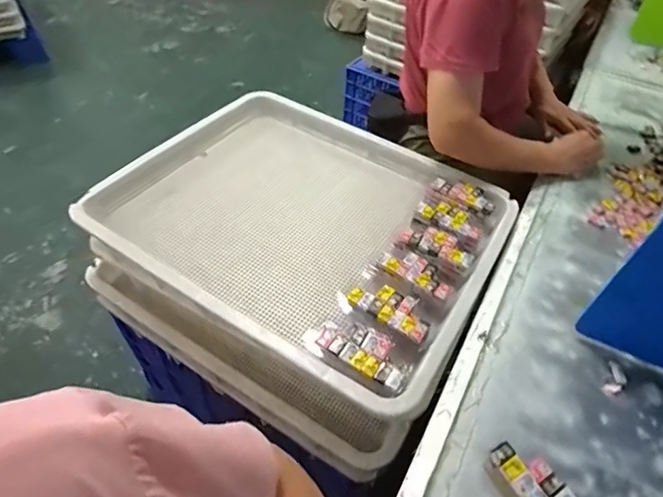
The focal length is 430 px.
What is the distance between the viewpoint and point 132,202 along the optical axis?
2.661 ft

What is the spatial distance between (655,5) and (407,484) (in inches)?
61.57

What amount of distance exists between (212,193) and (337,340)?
43.2 cm

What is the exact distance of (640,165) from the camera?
2.885ft

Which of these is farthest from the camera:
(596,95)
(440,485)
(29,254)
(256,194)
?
(29,254)

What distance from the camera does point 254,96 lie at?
0.962 meters

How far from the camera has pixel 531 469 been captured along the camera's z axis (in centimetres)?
47.6

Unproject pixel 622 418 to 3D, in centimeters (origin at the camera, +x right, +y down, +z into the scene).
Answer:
(36.9, 21.4, 53.5)

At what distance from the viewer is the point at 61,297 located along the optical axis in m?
1.510

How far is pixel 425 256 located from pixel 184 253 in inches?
17.22

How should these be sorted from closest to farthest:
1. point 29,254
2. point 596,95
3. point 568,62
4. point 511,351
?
point 511,351 → point 596,95 → point 29,254 → point 568,62

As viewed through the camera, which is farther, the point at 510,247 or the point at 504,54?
the point at 504,54

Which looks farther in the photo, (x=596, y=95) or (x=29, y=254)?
(x=29, y=254)

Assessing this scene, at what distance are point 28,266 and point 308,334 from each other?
1414 mm

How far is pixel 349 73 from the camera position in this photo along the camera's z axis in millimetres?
1664

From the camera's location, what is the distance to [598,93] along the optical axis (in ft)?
3.635

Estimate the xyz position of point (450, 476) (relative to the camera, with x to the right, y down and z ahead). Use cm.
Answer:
(13.6, 25.7, 49.4)

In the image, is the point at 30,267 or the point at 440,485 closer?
the point at 440,485

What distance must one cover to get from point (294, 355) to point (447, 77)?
519 millimetres

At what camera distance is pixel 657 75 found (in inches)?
47.54

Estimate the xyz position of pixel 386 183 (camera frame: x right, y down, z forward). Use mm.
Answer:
(112, -131, 858)

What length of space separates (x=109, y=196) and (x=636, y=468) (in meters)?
0.875

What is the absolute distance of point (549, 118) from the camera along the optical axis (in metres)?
0.980
